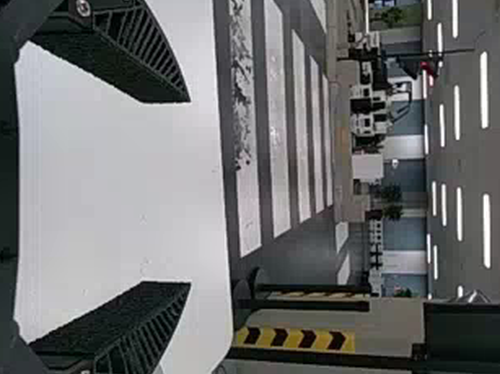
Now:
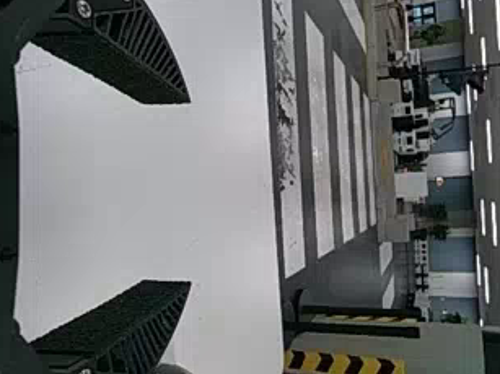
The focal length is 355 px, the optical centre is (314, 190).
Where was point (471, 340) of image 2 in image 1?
[414, 311]
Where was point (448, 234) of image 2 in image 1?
[402, 215]
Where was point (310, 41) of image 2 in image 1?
[268, 18]
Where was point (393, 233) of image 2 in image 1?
[349, 213]
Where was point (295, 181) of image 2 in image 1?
[251, 161]
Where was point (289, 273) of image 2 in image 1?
[244, 253]
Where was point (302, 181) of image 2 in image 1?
[258, 161]
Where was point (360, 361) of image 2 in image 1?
[313, 335]
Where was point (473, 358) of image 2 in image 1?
[415, 328]
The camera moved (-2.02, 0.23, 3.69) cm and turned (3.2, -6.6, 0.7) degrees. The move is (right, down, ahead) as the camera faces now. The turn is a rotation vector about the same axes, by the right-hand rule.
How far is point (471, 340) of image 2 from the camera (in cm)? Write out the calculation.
Match in image 1: (414, 311)
Lens distortion: small
Without the rotation = (414, 311) rotated by (-3.2, 6.6, -0.7) degrees = (464, 338)
Disparity in x = 464 − 471 = -7 px, too small to triangulate
Depth ≈ 241.7 cm
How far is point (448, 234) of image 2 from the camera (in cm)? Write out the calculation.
Match in image 1: (402, 215)
Lens distortion: small
Without the rotation = (402, 215) rotated by (-3.2, 6.6, -0.7) degrees = (448, 235)
Disparity in y = 235 − 234 = 1 px, too small to triangulate
Depth ≈ 1214.8 cm
